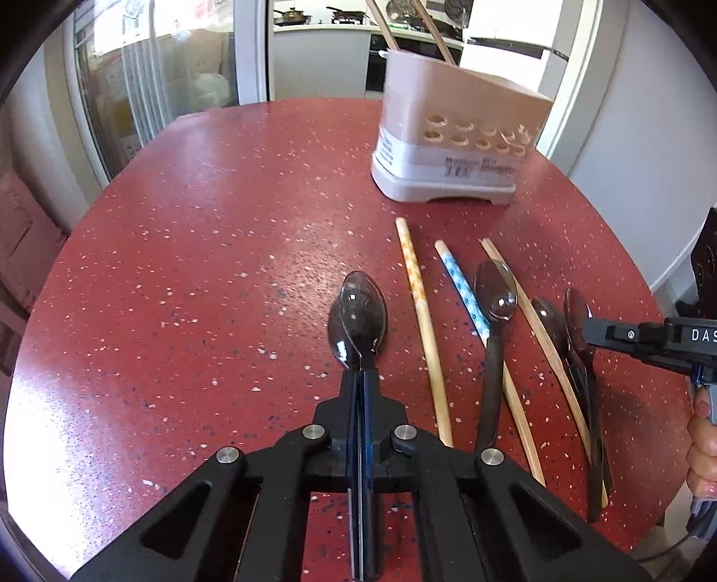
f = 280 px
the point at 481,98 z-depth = 15 centimetres
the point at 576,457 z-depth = 12 centimetres
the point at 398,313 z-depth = 17 centimetres
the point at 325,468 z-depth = 7 centimetres
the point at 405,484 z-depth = 7 centimetres
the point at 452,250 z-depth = 20 centimetres
